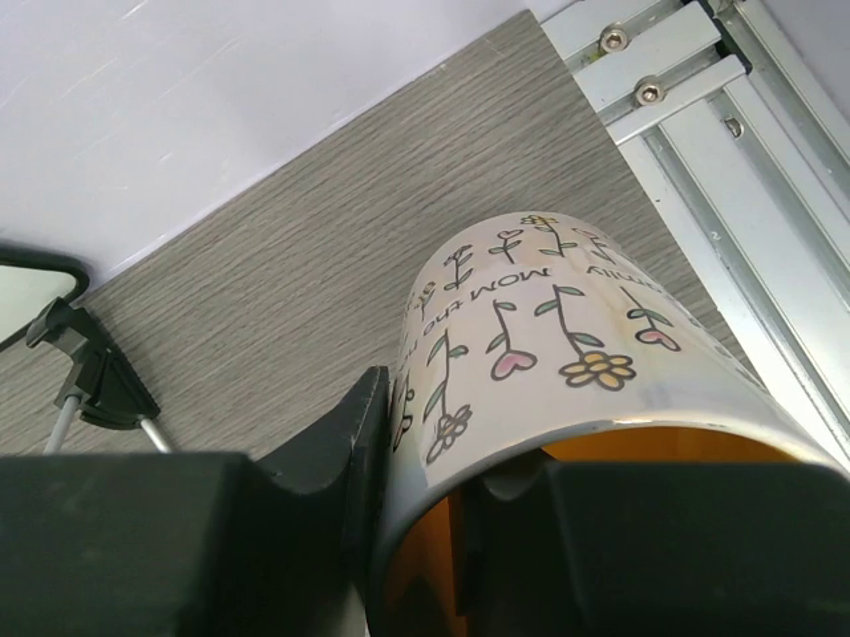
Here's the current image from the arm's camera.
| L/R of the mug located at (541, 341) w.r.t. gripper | Right. |
